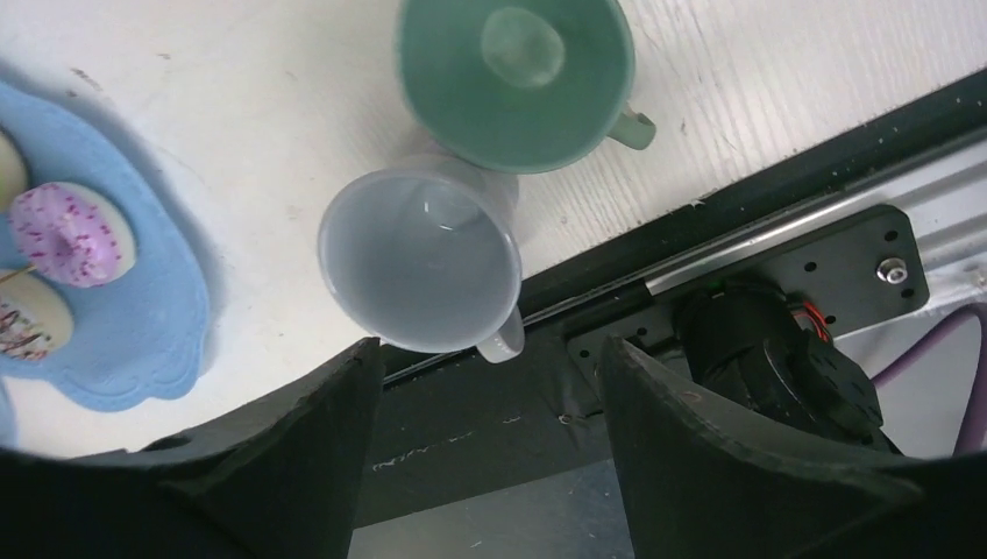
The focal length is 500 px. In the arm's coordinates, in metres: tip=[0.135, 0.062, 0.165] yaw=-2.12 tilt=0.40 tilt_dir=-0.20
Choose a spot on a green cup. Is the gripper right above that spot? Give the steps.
Green cup: pixel (516, 69)
Where the gripper would land: (512, 257)
Offset right in the image: about -0.009 m
Offset up in the image: about 0.060 m
Image right, in the arm's axes = (cos(yaw), sin(yaw)) = (cos(-2.12), sin(-2.12)) = (-0.522, -0.853)
Image up, in the arm's axes = (-sin(yaw), cos(yaw)) = (0.853, -0.522)
Move = offset right * image right + offset up * image up = -0.009 * (-0.522, -0.853) + 0.060 * (0.853, -0.522) = (0.056, -0.024) m
New position = tip + move = (0.135, 0.062) + (0.056, -0.024) = (0.191, 0.038) m
Distance to move = sqrt(0.056^2 + (-0.024)^2) = 0.061 m
Lined up (within 0.02 m)? 0.061 >= 0.02, so no
